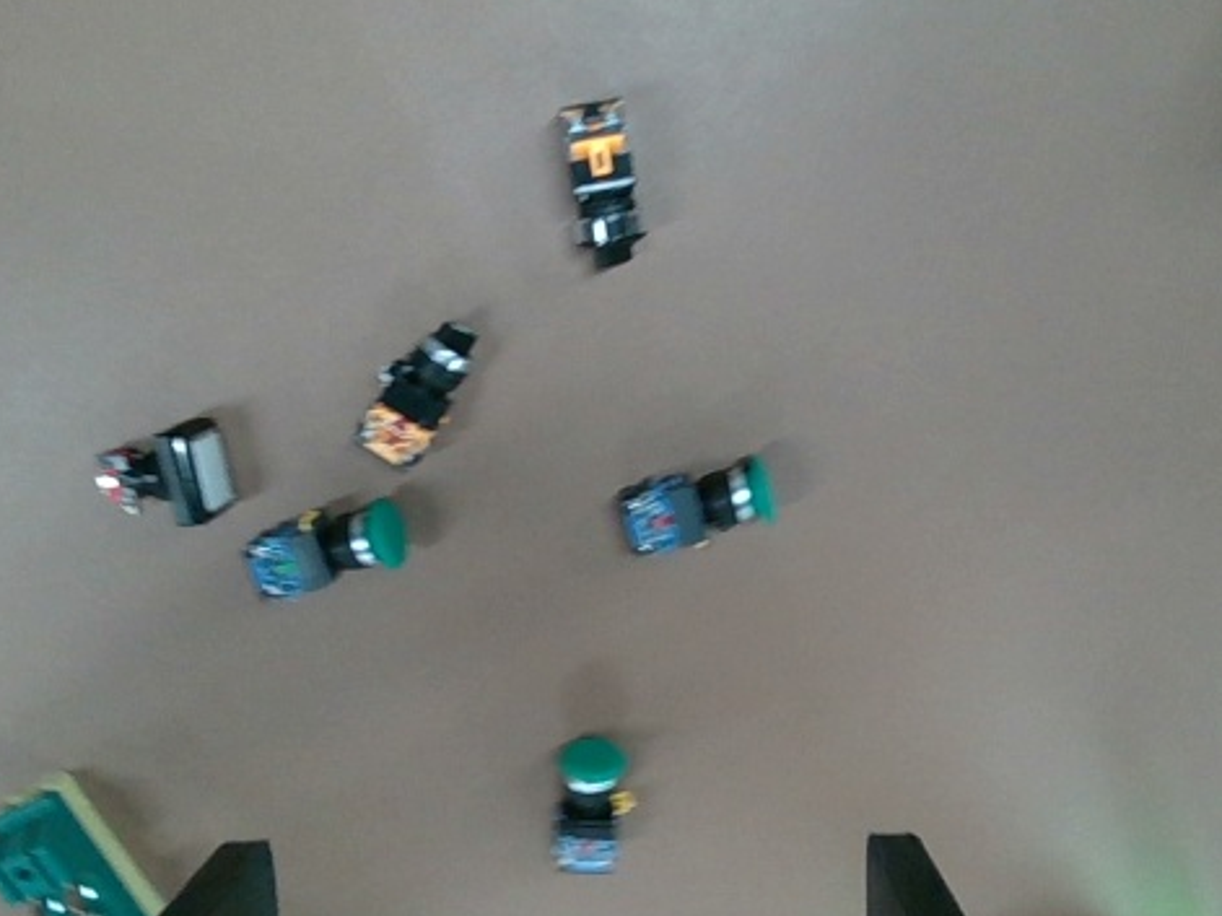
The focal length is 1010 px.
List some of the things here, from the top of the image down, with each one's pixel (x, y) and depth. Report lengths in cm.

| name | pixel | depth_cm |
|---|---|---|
| small toy robot | [600, 162] | 46.6 |
| small toy robot | [411, 408] | 50.3 |
| small toy robot | [188, 468] | 50.4 |
| small toy robot | [668, 512] | 52.7 |
| small toy robot | [294, 559] | 52.3 |
| small toy robot | [590, 808] | 58.7 |

